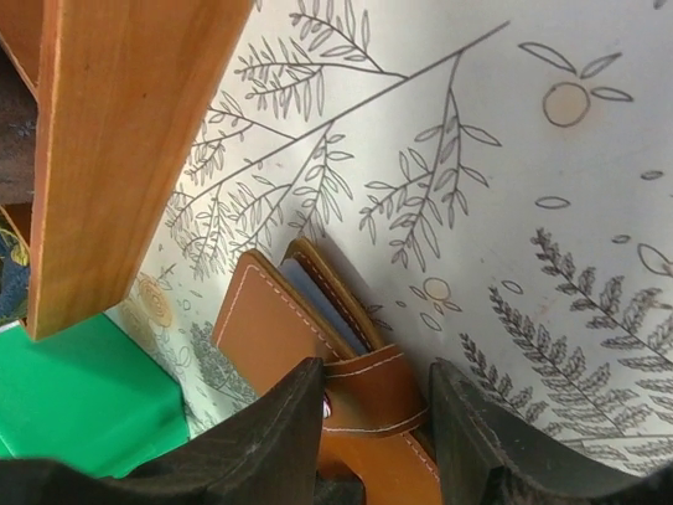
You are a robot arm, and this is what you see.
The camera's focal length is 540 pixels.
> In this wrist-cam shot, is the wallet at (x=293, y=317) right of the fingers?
No
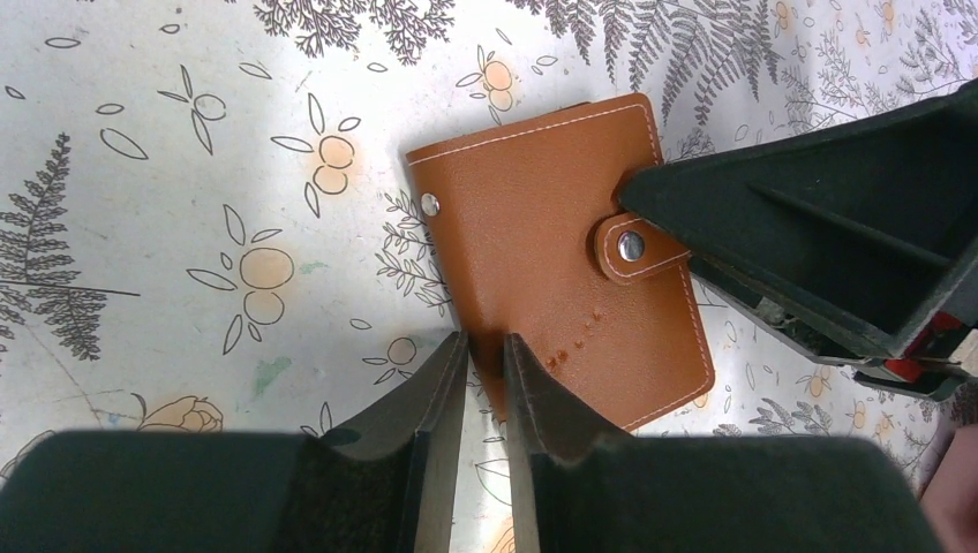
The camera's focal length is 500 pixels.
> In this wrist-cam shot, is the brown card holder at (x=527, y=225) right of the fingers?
Yes
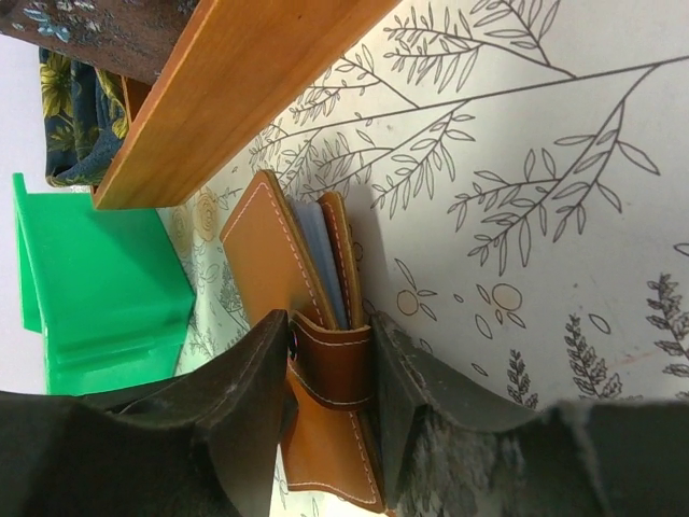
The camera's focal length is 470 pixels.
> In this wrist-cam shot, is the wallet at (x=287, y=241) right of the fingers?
No
